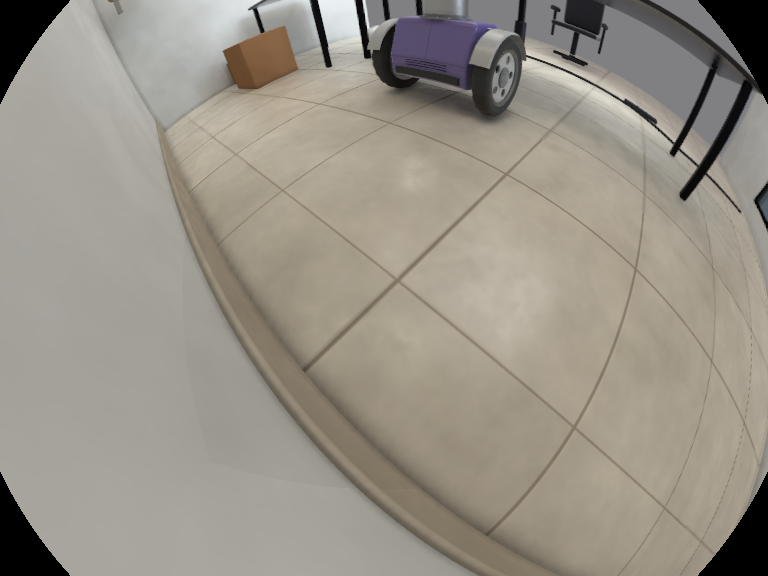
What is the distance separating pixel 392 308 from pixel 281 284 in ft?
0.804

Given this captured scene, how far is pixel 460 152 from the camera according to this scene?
0.666 metres

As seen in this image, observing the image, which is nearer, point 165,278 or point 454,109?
point 165,278

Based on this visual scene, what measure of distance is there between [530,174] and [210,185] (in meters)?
1.089

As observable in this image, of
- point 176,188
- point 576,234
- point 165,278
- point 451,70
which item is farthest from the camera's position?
point 451,70

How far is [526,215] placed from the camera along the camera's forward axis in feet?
1.769

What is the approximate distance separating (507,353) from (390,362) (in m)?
0.209

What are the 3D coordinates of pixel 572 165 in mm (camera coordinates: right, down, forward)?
(626, -407, 622)

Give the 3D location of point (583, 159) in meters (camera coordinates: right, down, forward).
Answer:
(0.711, -0.458, 0.637)

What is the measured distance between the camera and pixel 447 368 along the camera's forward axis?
1.349 feet

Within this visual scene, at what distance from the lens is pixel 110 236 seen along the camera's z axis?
0.132m

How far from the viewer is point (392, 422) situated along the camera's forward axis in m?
0.380

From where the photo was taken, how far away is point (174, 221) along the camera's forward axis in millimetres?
380

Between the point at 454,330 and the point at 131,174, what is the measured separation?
645 mm

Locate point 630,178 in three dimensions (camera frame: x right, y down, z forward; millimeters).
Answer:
(945, -420, 591)

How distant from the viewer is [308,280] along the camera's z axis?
1.698 ft

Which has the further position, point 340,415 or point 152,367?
point 340,415

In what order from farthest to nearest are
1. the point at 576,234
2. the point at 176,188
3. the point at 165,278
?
the point at 176,188 > the point at 576,234 > the point at 165,278

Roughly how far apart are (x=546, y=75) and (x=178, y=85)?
3070 millimetres

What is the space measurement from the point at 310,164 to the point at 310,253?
0.351 m

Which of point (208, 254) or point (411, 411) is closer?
point (411, 411)

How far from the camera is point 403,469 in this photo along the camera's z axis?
13.46 inches

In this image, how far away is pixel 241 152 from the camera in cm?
83.5
